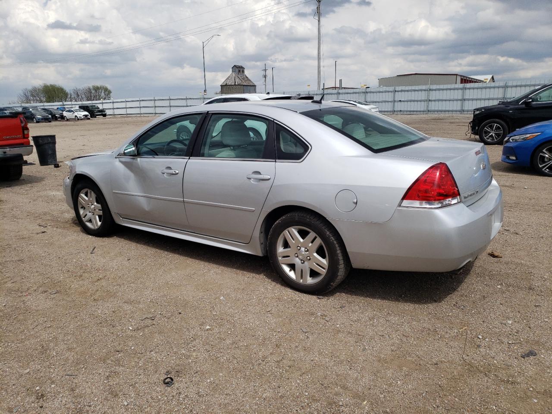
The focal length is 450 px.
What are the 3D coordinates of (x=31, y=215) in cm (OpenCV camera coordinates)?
(-366, 13, 673)

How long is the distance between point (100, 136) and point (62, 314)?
66.6 feet

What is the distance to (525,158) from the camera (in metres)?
8.61

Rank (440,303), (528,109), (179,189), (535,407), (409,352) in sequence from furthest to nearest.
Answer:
1. (528,109)
2. (179,189)
3. (440,303)
4. (409,352)
5. (535,407)

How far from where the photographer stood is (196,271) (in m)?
4.36

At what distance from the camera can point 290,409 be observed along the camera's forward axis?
2449 millimetres

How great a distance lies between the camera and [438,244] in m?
3.14

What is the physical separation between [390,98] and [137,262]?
34890mm

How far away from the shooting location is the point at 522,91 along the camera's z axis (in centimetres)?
3097

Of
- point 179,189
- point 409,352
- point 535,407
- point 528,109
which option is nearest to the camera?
point 535,407

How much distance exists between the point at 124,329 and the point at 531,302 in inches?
123

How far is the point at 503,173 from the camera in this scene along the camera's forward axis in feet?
29.4

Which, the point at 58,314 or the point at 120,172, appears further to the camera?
the point at 120,172

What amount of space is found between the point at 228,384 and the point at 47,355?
131 cm

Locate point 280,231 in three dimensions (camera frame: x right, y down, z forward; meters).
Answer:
(0.04, 0.20, 3.73)

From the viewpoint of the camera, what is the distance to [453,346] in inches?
117

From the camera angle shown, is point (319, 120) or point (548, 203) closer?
point (319, 120)

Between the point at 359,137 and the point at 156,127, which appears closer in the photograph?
the point at 359,137

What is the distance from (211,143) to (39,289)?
2.04m

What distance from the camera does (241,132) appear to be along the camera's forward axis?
4.15 m

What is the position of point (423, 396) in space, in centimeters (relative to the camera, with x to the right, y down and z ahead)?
(83, 106, 252)

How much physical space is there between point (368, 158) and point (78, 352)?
2.46m

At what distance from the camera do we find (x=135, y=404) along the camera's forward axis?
253 cm
